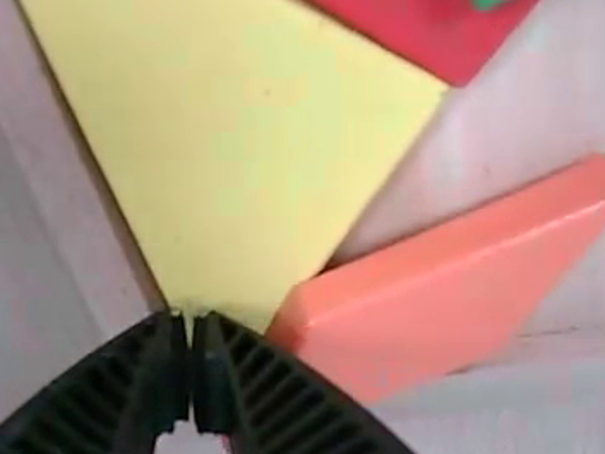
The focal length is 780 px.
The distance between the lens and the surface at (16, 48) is 10.6 centimetres.
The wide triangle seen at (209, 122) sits 10.9 centimetres from the camera.
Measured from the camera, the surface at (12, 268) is 13.1 centimetres away.
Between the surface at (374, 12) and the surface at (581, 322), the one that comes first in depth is the surface at (374, 12).
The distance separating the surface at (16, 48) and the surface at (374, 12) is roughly 4.9 centimetres.
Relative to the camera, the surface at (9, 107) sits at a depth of 11.2 centimetres.
